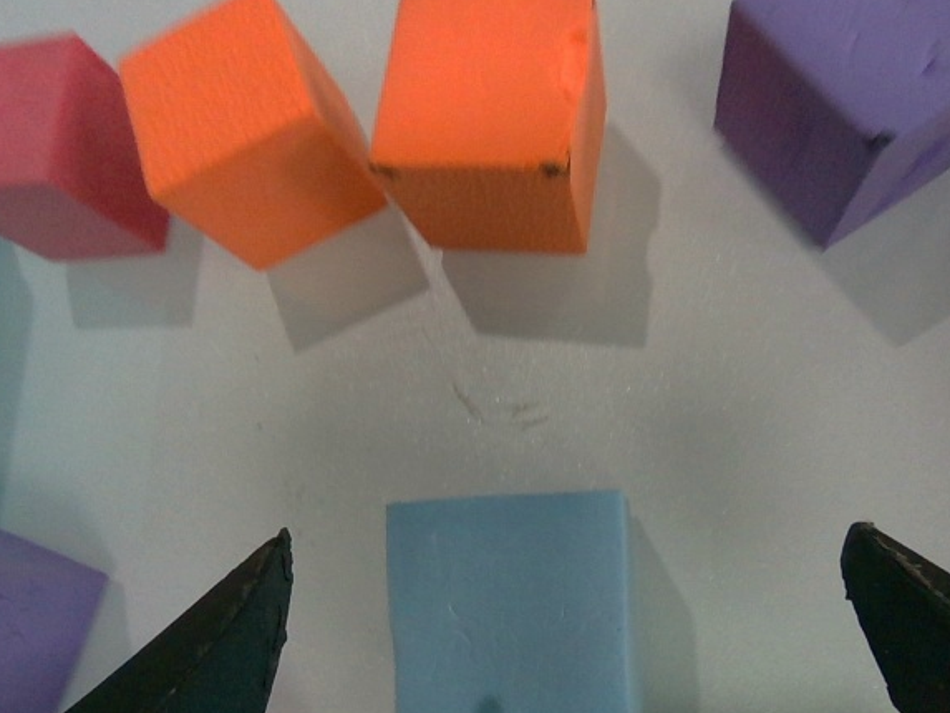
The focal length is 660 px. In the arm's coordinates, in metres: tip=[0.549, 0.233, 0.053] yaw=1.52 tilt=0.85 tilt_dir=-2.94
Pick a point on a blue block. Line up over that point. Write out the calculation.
Blue block: at (513, 630)
Where the gripper would land: (584, 562)
Gap right in the picture ≈ -0.017 m
Gap up in the picture ≈ -0.016 m
Picture right, in the arm's axes = (cos(yaw), sin(yaw)) = (cos(1.52), sin(1.52)) = (0.051, 0.999)
Picture up, in the arm's axes = (-sin(yaw), cos(yaw)) = (-0.999, 0.051)
Move = gap right × picture right + gap up × picture up = -0.017 × (0.051, 0.999) + (-0.016) × (-0.999, 0.051) = (0.015, -0.018) m
New position = tip + move = (0.549, 0.233) + (0.015, -0.018) = (0.564, 0.215) m
Distance to move = √(0.015² + (-0.018)²) = 0.023 m
Lined up before moving (within 0.02 m)? 0.023 ≥ 0.02, so no
